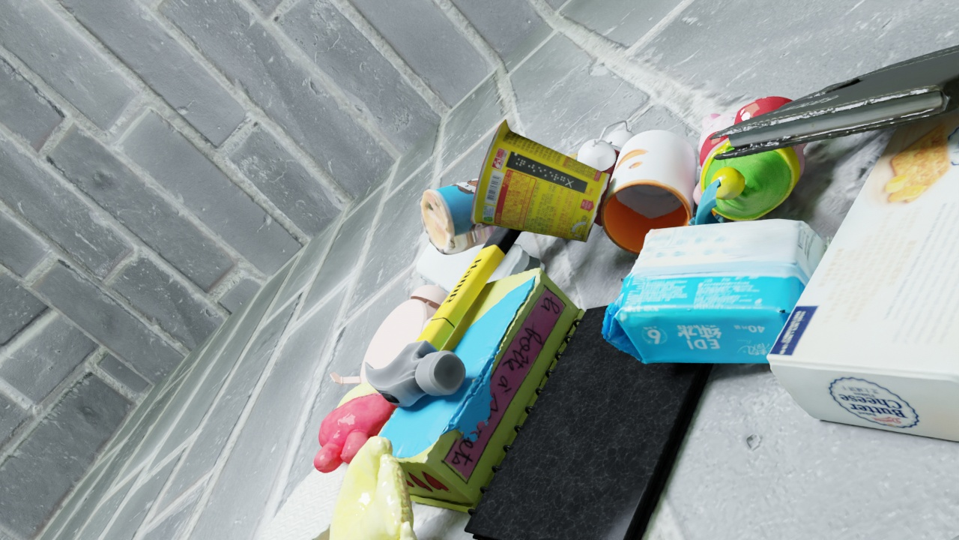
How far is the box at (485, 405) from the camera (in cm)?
64.5
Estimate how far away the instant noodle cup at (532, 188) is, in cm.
65.7
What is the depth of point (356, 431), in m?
0.667
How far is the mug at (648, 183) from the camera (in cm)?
66.7
